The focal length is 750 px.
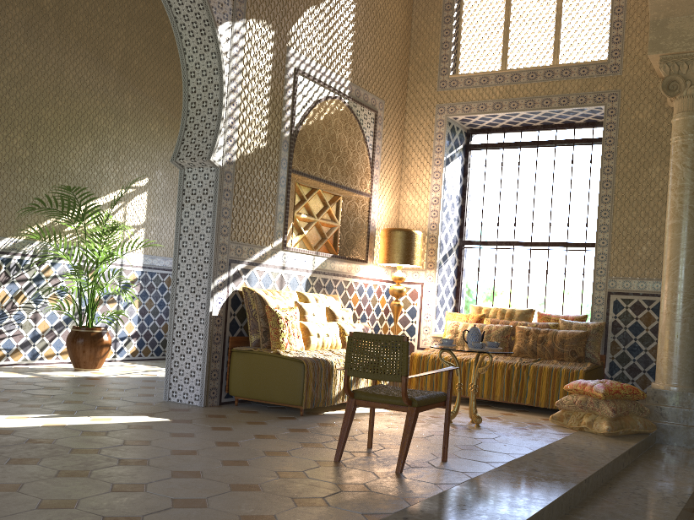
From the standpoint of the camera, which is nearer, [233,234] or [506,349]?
[233,234]

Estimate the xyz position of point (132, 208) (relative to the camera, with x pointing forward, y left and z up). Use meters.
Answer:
(15.22, 4.27, 1.01)

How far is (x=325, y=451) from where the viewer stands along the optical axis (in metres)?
7.24

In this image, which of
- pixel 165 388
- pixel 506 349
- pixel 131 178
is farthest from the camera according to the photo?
pixel 131 178

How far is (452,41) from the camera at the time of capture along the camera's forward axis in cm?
1377

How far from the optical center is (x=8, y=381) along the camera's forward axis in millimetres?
10976

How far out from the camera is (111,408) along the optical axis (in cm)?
902

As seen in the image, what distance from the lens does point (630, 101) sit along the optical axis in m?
12.0

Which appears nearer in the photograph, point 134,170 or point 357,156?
point 357,156

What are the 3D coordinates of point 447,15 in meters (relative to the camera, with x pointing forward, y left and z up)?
(13.87, -1.83, 4.45)

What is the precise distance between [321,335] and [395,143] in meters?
4.82

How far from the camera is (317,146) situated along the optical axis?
11674 mm

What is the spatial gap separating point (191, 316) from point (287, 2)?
15.5 feet

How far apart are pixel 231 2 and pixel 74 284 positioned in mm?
6045

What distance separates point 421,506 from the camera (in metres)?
5.39

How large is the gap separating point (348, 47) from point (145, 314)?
22.8 feet

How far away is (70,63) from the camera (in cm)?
1393

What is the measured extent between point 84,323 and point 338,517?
34.4 feet

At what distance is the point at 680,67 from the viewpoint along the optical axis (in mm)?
10673

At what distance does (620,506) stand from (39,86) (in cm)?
1164

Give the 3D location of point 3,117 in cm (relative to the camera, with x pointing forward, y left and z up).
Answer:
(1283, 570, 235)

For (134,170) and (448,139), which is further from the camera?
(134,170)

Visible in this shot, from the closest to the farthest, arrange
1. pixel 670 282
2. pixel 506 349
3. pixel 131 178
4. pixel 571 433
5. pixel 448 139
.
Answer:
pixel 571 433 → pixel 670 282 → pixel 506 349 → pixel 448 139 → pixel 131 178
